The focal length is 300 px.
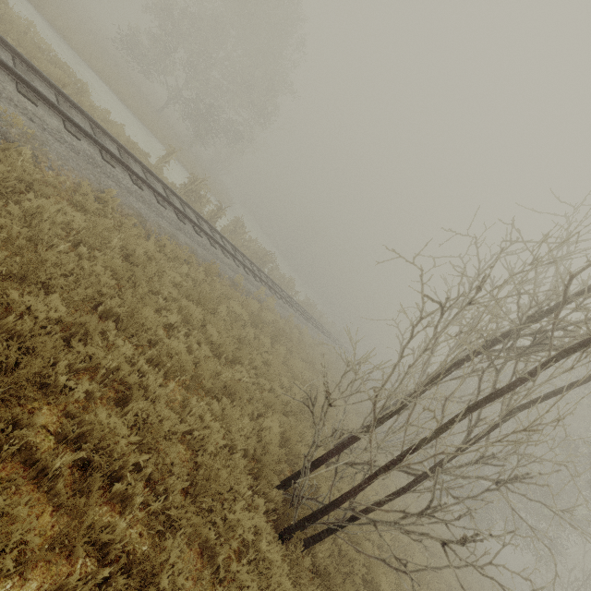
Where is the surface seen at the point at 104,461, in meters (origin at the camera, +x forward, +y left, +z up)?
(3.32, 2.14, -1.86)

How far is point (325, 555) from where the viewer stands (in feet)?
19.0

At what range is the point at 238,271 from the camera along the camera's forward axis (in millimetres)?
14039

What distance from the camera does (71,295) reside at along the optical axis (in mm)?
4520

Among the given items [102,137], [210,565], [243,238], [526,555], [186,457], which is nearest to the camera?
[210,565]

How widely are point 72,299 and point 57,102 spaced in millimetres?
6836

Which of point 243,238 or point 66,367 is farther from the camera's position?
point 243,238

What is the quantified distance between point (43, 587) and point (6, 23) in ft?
49.4

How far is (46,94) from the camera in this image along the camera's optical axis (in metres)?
7.61

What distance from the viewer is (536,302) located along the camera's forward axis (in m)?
5.74

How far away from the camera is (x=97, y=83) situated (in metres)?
17.6

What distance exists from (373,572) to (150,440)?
6097 mm

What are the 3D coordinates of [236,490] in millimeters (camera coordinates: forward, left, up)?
(4992, 991, -3300)

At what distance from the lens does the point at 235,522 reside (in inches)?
169

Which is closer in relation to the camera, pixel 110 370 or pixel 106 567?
pixel 106 567

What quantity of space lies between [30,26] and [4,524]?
1677 centimetres

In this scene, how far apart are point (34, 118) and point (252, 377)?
7.95 metres

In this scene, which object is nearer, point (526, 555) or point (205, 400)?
point (205, 400)

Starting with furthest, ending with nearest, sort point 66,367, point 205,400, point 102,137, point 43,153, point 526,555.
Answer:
point 526,555 → point 102,137 → point 43,153 → point 205,400 → point 66,367

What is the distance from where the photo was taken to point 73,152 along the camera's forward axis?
7.15 meters

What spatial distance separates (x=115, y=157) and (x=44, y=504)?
8.79 m

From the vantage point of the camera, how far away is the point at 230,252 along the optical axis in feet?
45.8
